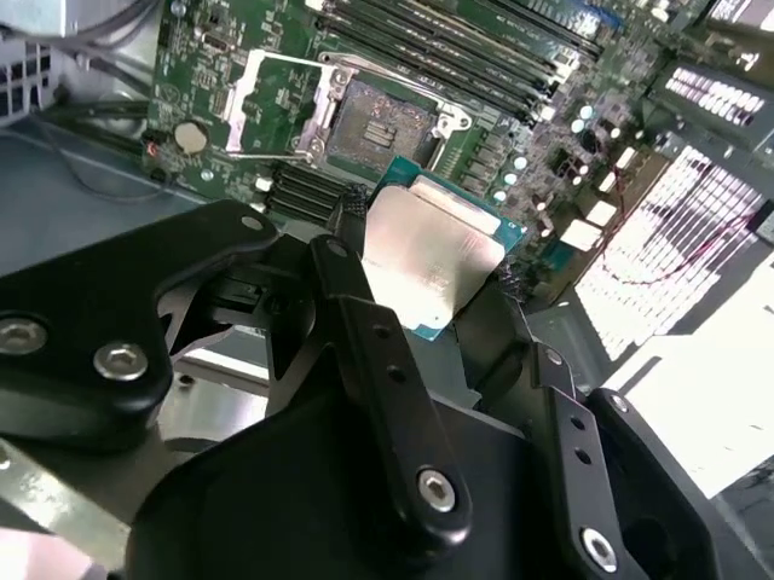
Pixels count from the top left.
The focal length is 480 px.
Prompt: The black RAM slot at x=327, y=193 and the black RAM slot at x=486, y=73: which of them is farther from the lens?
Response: the black RAM slot at x=327, y=193

